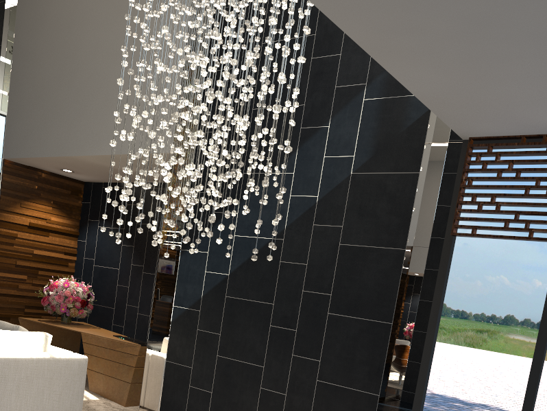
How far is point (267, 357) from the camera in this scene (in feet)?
16.5

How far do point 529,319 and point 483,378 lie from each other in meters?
0.49

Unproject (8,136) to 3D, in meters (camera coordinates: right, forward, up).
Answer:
(-3.48, 8.11, 0.88)

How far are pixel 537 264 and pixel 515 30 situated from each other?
1.73 m

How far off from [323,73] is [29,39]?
458 centimetres

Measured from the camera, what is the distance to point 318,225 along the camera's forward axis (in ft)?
16.5

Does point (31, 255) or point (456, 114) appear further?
point (31, 255)

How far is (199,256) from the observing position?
5.73 meters

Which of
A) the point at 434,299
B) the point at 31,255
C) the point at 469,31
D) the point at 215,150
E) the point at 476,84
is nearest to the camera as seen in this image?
the point at 469,31

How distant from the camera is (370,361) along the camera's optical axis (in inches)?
176

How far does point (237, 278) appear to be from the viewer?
5.41 m

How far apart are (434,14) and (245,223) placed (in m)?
2.98

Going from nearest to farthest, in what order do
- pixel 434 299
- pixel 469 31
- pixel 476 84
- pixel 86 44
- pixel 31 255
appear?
1. pixel 469 31
2. pixel 476 84
3. pixel 434 299
4. pixel 86 44
5. pixel 31 255

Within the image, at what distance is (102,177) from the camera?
845cm

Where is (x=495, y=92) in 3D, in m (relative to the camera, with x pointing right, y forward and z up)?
(1.19, 3.51, 0.57)

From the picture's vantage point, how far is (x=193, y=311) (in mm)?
5642

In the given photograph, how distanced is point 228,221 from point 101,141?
216cm

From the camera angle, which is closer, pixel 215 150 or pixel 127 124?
pixel 215 150

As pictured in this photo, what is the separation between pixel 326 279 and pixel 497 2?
264 cm

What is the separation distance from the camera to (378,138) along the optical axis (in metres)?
4.88

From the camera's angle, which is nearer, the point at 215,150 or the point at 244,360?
the point at 215,150

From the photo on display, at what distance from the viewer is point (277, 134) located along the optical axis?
5.47 metres

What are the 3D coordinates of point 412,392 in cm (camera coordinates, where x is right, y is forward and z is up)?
(104, 423, -135)
